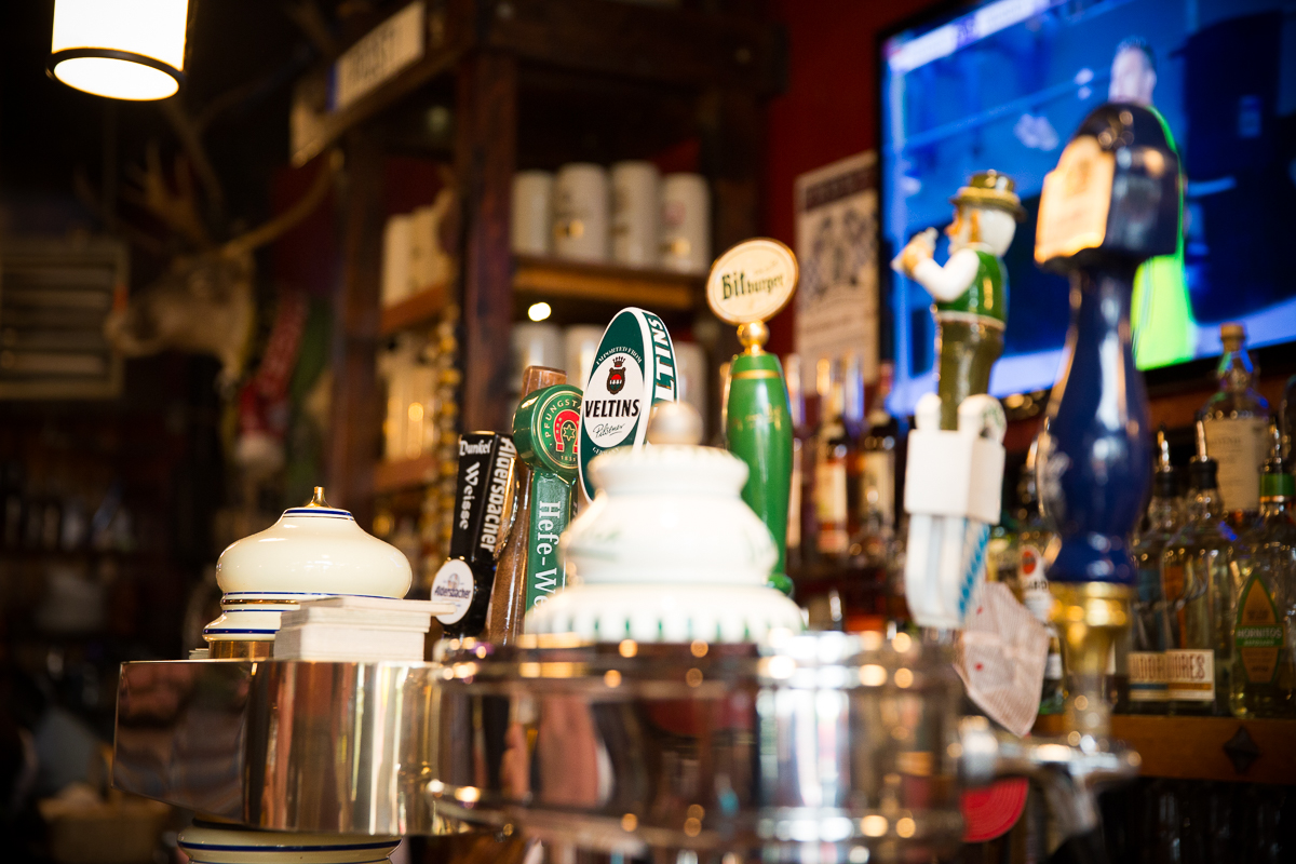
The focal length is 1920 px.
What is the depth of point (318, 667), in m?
1.233
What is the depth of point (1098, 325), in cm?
105.6
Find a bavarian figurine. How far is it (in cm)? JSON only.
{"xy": [967, 285], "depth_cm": 114.4}
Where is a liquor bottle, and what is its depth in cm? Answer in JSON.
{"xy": [1200, 596], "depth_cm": 165.2}
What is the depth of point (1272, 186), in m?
1.884
